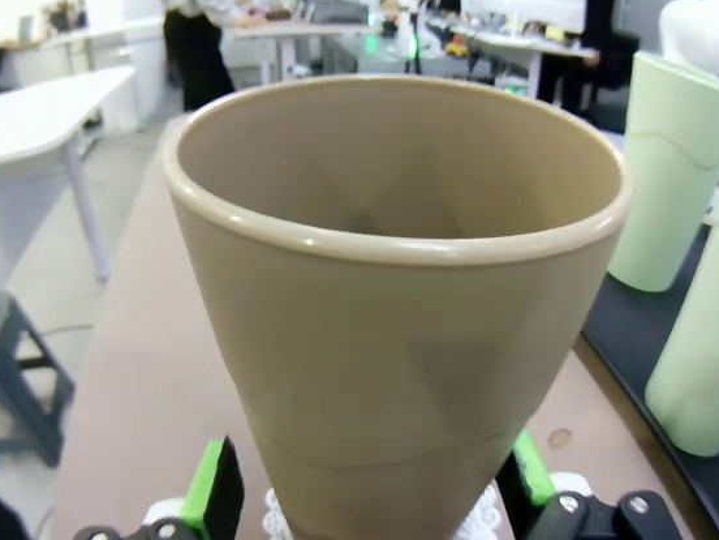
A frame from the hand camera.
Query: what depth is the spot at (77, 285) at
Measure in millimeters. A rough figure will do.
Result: 1600 millimeters
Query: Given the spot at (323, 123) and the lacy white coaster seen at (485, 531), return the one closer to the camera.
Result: the spot at (323, 123)
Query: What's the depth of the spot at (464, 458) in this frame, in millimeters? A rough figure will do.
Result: 79 millimeters
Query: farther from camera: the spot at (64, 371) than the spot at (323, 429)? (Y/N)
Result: Y
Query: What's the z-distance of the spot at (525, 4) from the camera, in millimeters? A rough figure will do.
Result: 1792 millimeters
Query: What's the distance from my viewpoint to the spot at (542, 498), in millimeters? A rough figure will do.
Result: 96 millimeters
